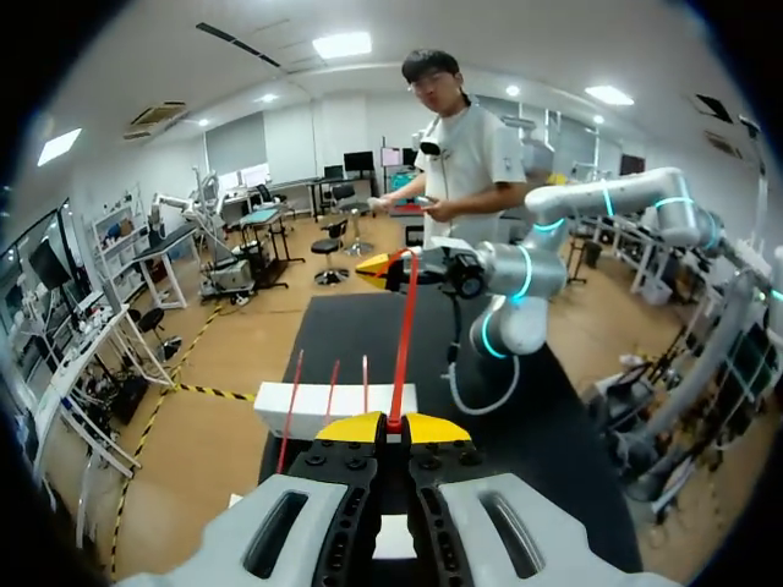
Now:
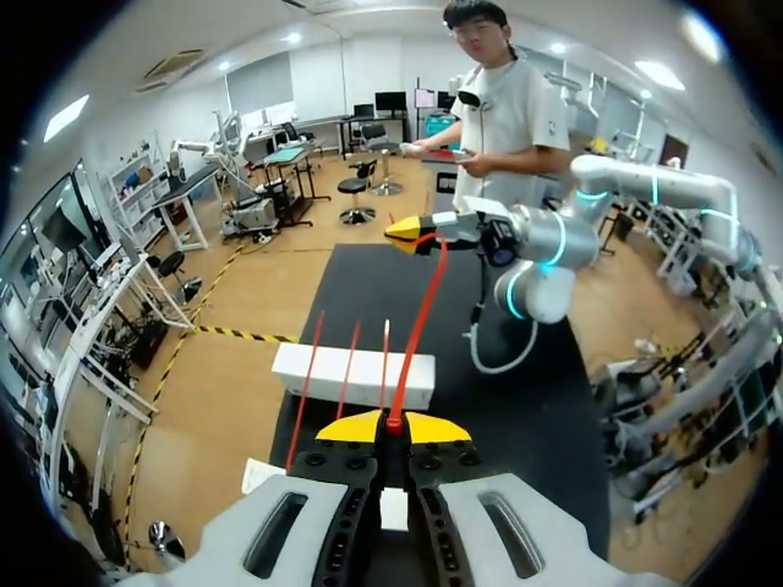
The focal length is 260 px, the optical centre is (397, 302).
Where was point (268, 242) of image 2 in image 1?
[245, 304]
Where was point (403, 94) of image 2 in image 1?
[370, 154]
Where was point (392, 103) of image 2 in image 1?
[360, 163]
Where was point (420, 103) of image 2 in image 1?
[386, 161]
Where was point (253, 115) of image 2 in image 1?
[229, 177]
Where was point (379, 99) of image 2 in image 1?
[348, 160]
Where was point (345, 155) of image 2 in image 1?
[317, 218]
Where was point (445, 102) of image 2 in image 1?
[410, 158]
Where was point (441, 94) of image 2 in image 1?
[405, 151]
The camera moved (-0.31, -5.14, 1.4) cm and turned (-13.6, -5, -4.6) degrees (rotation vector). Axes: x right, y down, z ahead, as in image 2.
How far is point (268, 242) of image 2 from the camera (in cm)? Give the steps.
Match in image 1: (245, 304)
Lens distortion: too large to triangulate
Depth ≈ 226.5 cm
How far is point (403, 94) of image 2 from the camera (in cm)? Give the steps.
Match in image 1: (370, 154)
Lens distortion: too large to triangulate
Depth ≈ 319.7 cm
